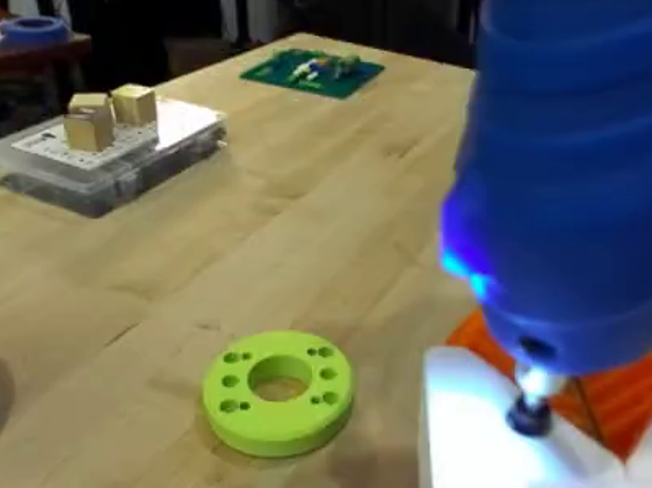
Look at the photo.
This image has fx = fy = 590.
### Could you check if the point at (518, 390) is closer to the camera than 20 cm?
Yes.

### Estimate, in the real 3D scene, the distance from the point at (296, 417) to the point at (518, 390).
25.5 cm.

### For the point at (250, 382) and the point at (546, 240), whose distance to the camera is larger?
The point at (250, 382).

### Depth reading at the point at (391, 407)?
36.1 cm.

### Which is at a greater distance from the camera, the point at (244, 281) or the point at (296, 417)?
The point at (244, 281).

### What distance separates the point at (546, 240) from the point at (391, 407)?
30.2 cm.

### what depth is the point at (152, 288) at
45.2 cm.

### If you measured straight from the point at (250, 382) to the point at (152, 288) with a ruler, what would you get?
13.1 cm.

